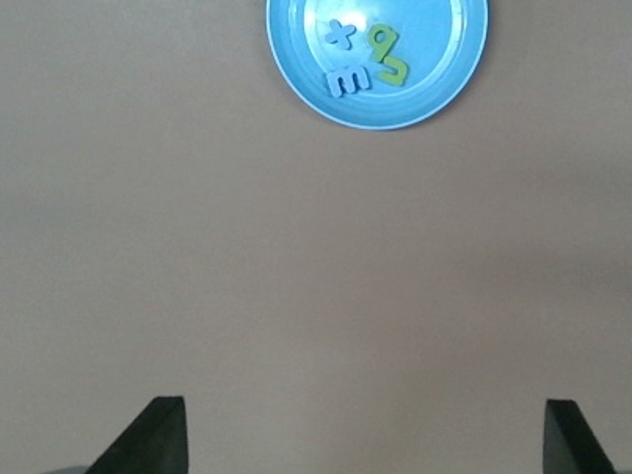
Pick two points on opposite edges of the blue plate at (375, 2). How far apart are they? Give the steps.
Real size ≈ 19.8 cm
Edges: (267, 14), (486, 14)
Size in pixels = 486 - 267 = 219 px
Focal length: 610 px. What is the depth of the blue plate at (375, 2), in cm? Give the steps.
Distance = focal length · real size / size in pixels = 610 · 19.8 / 219 = 55.2 cm
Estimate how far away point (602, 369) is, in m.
0.632
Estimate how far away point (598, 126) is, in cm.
58.2
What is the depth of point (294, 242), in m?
0.613
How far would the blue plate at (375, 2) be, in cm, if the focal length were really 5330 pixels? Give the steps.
Distance = focal length · real size / size in pixels = 5330 · 19.8 / 219 = 481.9 cm
